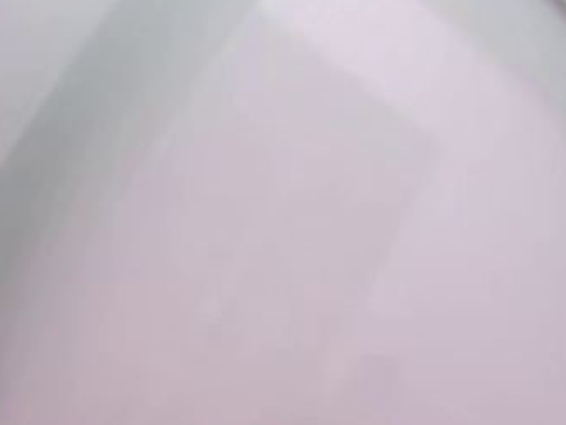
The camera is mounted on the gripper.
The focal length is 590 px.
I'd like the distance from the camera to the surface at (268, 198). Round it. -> 67 cm.
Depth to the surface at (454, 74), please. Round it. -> 75 cm.
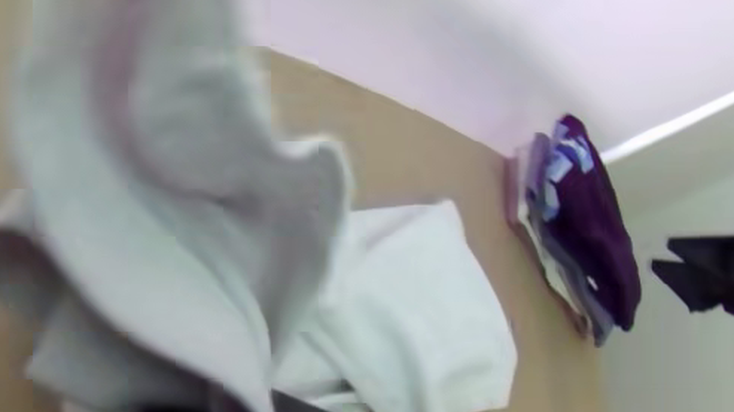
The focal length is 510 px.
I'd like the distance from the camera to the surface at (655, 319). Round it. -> 183 cm.
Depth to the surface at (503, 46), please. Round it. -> 69 cm.
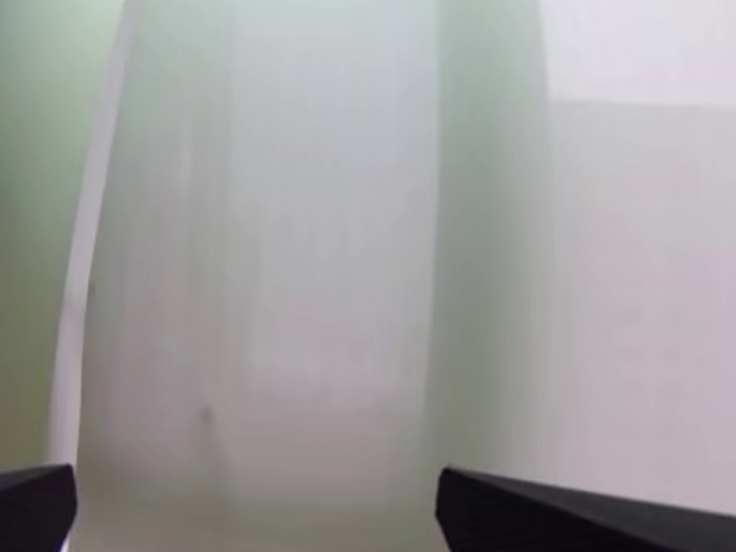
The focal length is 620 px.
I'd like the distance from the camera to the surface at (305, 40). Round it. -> 77 cm.
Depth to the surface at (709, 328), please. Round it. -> 58 cm.
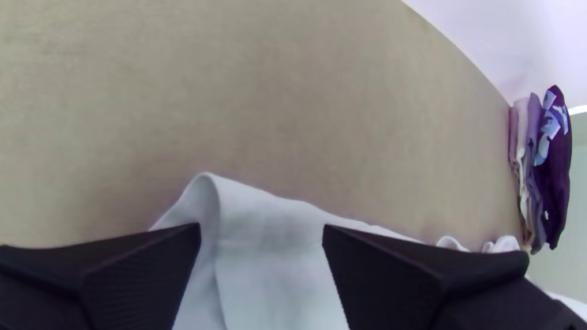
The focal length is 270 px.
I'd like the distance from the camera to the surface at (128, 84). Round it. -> 10 cm.
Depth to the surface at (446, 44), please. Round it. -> 27 cm.
